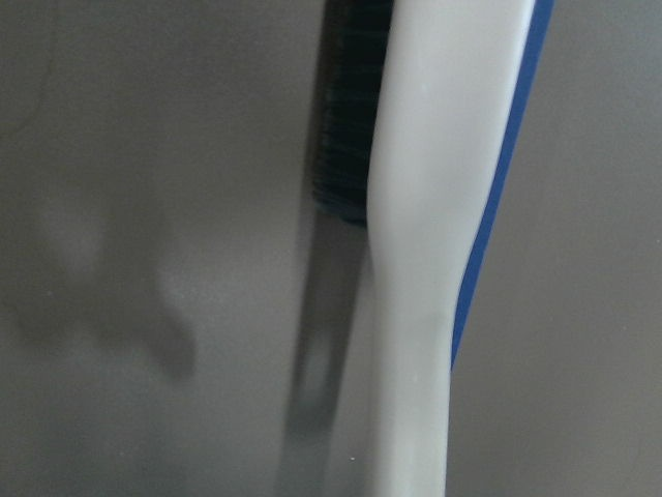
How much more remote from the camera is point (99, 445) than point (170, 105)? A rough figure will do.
1 inch
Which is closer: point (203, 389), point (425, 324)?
point (425, 324)
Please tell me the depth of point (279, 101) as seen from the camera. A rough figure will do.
6 inches
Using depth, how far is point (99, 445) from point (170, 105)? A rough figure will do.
5 inches
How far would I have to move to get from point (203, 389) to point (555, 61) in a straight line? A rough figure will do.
8 inches
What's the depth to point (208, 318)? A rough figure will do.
7 inches
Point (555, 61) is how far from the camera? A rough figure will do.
8 inches
